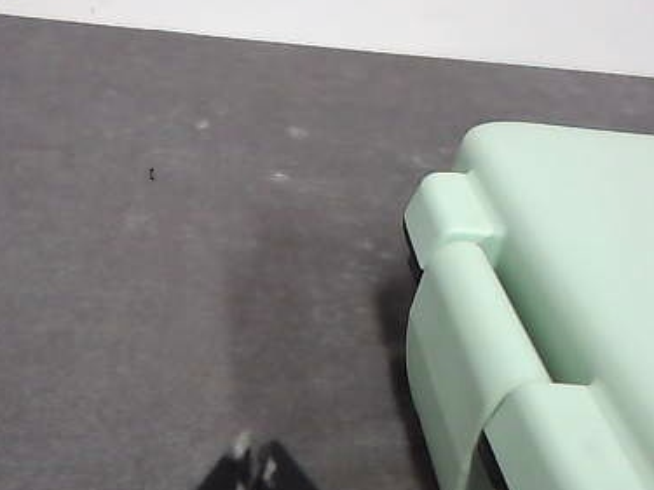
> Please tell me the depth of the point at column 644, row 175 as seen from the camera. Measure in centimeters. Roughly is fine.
32 centimeters from the camera.
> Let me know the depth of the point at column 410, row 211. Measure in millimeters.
I'd say 318 millimeters.
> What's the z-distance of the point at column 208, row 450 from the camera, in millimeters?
Its depth is about 275 millimeters.
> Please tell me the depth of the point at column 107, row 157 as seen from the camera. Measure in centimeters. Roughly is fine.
46 centimeters from the camera.
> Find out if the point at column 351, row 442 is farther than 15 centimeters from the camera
yes
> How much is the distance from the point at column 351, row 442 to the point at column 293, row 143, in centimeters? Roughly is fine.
Around 27 centimeters, point to point.
